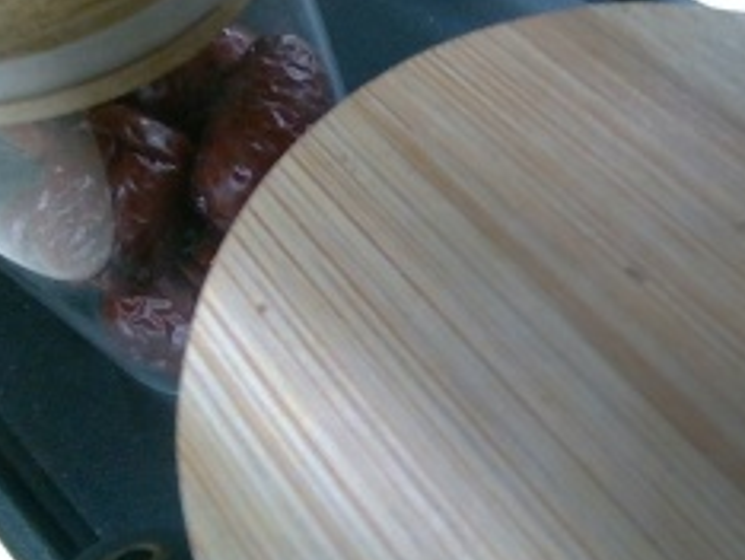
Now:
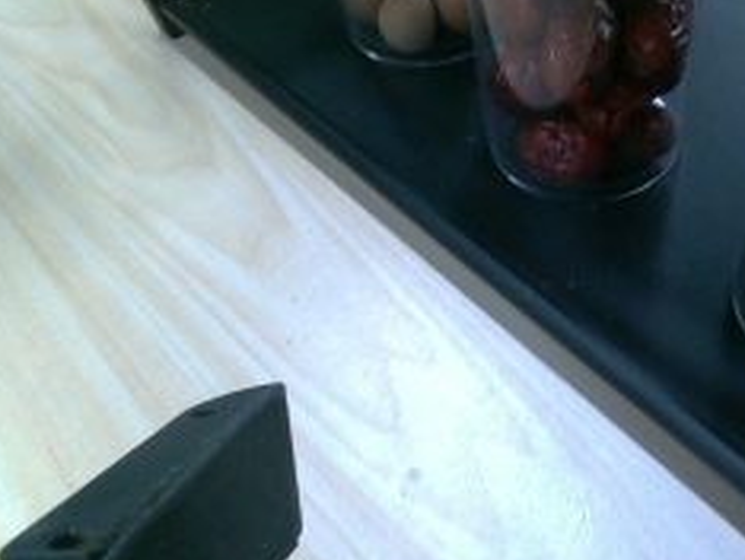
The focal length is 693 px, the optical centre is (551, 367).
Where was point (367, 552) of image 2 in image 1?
out of view
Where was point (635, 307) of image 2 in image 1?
out of view
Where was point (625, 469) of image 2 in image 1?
out of view
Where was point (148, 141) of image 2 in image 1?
out of view
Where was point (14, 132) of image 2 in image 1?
out of view
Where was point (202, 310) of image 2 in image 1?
out of view
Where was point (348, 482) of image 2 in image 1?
out of view
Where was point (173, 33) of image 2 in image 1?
out of view
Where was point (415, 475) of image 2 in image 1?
out of view
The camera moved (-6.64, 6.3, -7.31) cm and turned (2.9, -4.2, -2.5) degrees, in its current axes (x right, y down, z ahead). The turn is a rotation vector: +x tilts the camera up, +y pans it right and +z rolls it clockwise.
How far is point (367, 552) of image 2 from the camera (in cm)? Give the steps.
Same point in image 1: out of view, so can't triangulate
Estimated depth ≈ 17.0 cm
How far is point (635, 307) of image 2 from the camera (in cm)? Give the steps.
Same point in image 1: out of view, so can't triangulate
Estimated depth ≈ 19.4 cm
